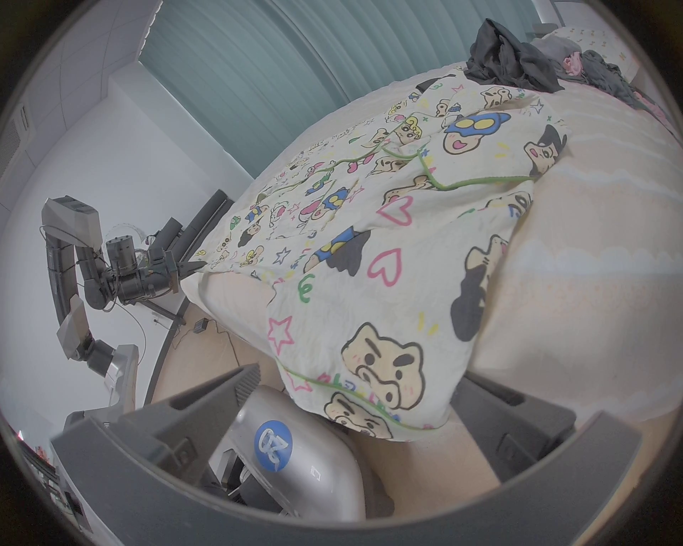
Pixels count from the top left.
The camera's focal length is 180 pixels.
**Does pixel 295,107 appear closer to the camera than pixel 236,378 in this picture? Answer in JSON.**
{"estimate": false}

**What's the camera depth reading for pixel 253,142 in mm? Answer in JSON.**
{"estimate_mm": 1717}

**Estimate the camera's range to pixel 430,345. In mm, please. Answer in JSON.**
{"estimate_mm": 77}

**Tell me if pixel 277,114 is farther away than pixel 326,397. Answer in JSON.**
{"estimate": true}

